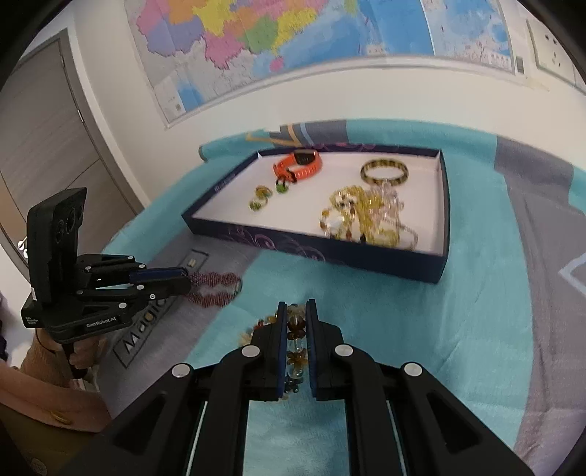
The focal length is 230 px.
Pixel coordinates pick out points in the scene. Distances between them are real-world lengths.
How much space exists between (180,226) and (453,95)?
18.26 inches

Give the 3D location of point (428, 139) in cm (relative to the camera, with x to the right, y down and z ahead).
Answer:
(20.1, -17.1, 26.3)

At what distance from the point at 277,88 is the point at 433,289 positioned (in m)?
0.423

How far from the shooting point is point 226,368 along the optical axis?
63mm

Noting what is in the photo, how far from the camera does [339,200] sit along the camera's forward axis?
238 mm

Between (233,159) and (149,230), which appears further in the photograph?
(233,159)

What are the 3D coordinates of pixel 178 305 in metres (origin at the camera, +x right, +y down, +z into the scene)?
(-0.117, 0.053, 0.199)

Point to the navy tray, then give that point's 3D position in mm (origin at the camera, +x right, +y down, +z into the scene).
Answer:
(330,252), at (27, 0, 173)

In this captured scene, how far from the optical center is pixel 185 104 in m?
0.484

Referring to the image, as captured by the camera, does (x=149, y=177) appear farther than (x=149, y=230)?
Yes

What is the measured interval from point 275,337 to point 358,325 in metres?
0.076

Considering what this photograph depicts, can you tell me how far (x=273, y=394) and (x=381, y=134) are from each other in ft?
1.195

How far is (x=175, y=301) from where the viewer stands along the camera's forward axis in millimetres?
205

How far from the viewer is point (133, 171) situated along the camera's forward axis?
1040 millimetres

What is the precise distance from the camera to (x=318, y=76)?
0.296 metres

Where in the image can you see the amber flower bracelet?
[295, 331]

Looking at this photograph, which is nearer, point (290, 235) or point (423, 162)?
point (290, 235)

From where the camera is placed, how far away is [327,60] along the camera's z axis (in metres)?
0.265

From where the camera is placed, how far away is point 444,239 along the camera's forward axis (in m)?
0.143
